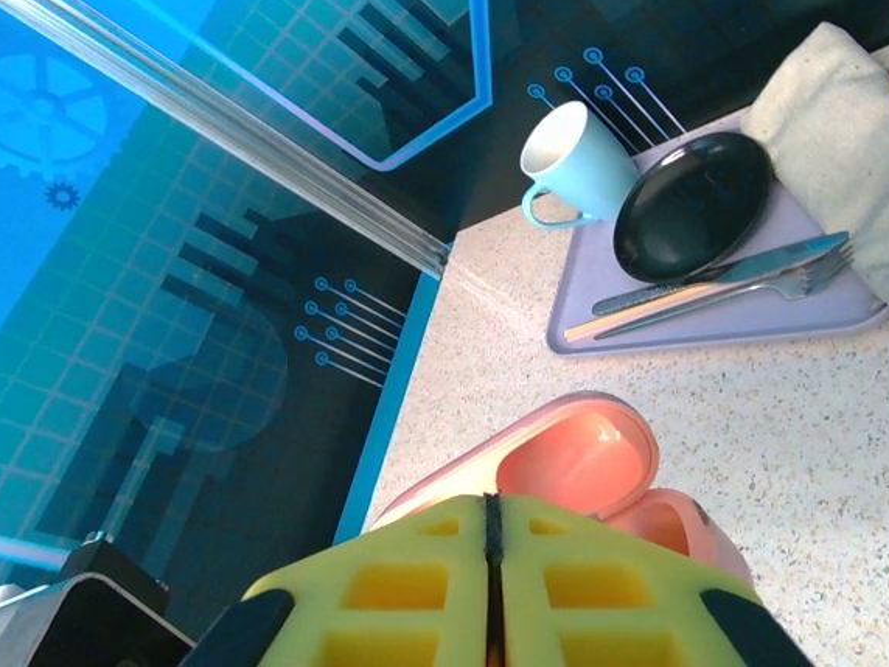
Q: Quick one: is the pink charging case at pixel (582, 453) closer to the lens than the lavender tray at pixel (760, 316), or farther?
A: Closer
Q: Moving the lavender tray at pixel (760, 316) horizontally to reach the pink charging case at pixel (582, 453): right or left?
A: Left
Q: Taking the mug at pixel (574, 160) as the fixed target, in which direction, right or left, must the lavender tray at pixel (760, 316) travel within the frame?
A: Left
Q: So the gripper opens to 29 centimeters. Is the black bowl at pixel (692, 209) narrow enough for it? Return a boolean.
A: True
